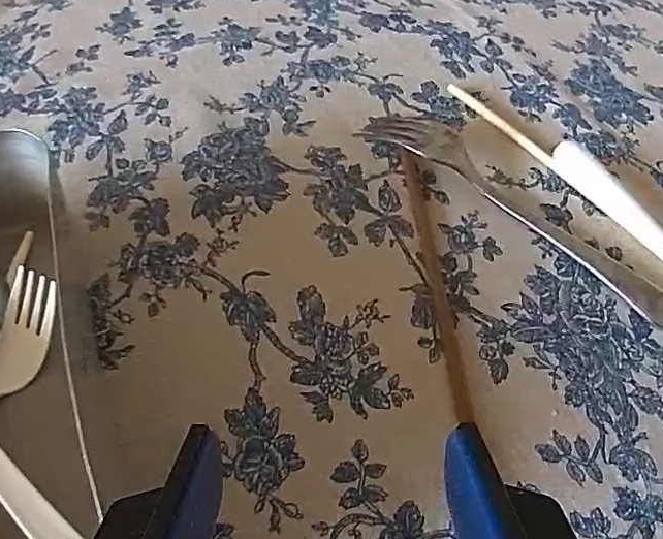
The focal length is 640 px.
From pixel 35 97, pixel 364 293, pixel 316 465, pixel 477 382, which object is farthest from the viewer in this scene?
pixel 35 97

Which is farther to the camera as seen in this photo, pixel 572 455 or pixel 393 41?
pixel 393 41

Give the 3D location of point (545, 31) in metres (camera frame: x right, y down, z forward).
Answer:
(0.147, -0.165, 0.399)

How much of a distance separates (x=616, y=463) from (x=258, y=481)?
127 millimetres

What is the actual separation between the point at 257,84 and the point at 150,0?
0.140 metres

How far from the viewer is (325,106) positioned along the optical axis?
12.94 inches

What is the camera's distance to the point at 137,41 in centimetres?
37.2

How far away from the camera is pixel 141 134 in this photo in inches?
12.26

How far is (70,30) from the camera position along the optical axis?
38.4 cm

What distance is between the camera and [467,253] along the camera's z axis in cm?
26.6

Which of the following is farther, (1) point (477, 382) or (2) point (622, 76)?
(2) point (622, 76)

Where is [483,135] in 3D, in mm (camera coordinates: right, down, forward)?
(79, -70, 319)

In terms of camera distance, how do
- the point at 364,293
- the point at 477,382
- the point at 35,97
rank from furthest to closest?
1. the point at 35,97
2. the point at 364,293
3. the point at 477,382

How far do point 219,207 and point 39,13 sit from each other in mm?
260

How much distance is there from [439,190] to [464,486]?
206mm

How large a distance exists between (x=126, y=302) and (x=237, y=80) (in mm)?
158

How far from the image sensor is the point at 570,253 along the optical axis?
0.262 metres

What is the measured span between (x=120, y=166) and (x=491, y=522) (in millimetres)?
261

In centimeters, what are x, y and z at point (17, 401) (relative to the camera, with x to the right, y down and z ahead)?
(-11.7, 4.9, 21.3)

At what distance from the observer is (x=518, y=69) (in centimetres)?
36.3

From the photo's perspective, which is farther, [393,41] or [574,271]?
[393,41]

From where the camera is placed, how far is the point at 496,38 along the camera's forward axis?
0.386m

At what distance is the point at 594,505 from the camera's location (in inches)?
7.70
